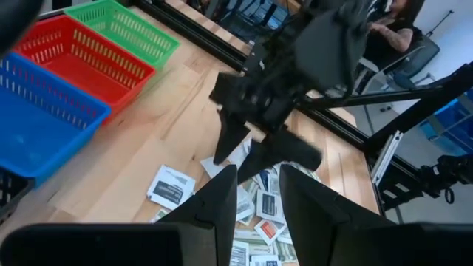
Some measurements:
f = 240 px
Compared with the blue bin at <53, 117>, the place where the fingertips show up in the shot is lower.
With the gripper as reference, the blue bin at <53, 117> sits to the left.
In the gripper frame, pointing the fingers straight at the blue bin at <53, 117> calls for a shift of 10 inches to the left and 1 inch down.
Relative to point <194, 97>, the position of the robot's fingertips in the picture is lower.
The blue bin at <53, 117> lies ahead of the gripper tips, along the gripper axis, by 8 inches.
